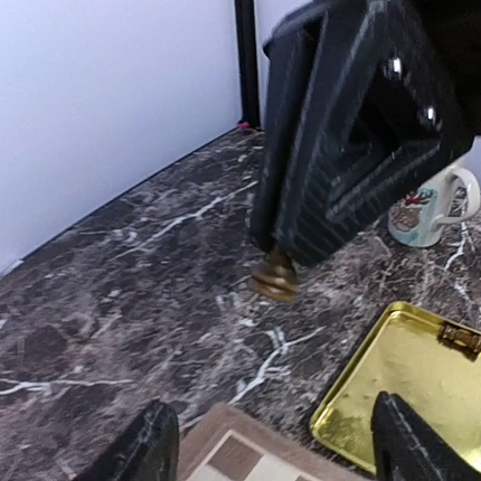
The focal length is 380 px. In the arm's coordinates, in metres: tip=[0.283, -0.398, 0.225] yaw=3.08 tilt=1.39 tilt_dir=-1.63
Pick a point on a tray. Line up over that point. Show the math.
Tray: at (459, 392)
Spot straight below the gripper: below the picture
Gap right in the picture ≈ 0.163 m
Gap up in the picture ≈ 0.107 m
Picture right, in the arm's axes = (cos(yaw), sin(yaw)) = (cos(3.08), sin(3.08)) = (-0.998, 0.062)
Picture up, in the arm's axes = (-sin(yaw), cos(yaw)) = (-0.062, -0.998)
Move = gap right · picture right + gap up · picture up = 0.163 · (-0.998, 0.062) + 0.107 · (-0.062, -0.998) = (-0.169, -0.097) m
Goal = tip + move = (0.283, -0.398) + (-0.169, -0.097) = (0.114, -0.495) m
Distance to move = √((-0.169)² + (-0.097)²) = 0.195 m
Lined up already (within 0.02 m)? 0.195 ≥ 0.02, so no
